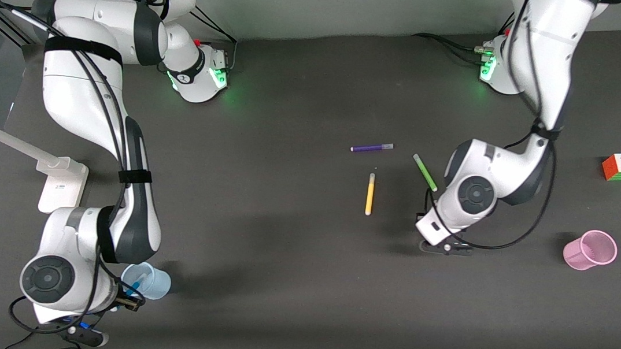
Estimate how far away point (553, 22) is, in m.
0.589
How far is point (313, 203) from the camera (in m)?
1.127
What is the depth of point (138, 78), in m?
1.313
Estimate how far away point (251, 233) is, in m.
1.104
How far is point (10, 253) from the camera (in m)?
1.118
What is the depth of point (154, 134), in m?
1.231
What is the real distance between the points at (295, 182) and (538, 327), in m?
0.778
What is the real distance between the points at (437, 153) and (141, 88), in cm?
102.9
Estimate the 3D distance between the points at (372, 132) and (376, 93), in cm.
14.3
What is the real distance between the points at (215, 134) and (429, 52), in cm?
77.5
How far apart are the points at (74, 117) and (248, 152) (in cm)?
61.3
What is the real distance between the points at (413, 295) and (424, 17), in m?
0.922
